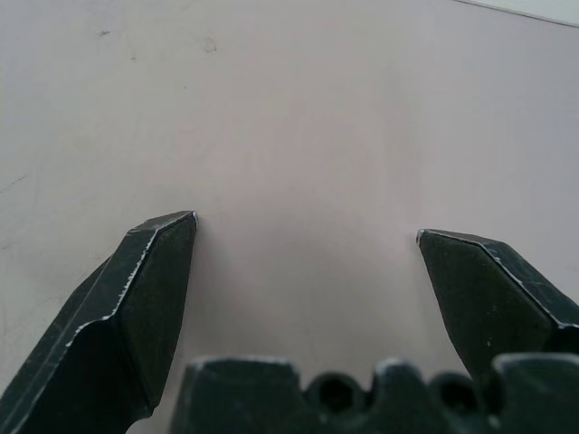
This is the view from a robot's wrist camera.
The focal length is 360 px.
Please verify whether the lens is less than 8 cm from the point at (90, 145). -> Nope.
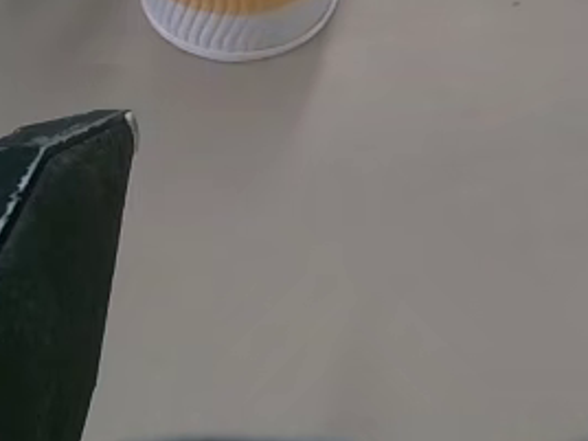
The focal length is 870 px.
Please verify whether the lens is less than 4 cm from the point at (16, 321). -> Nope.
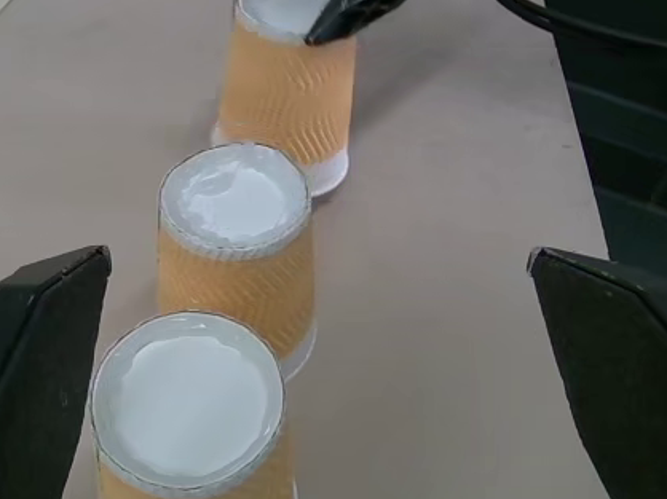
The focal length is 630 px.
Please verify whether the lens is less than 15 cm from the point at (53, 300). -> Yep.
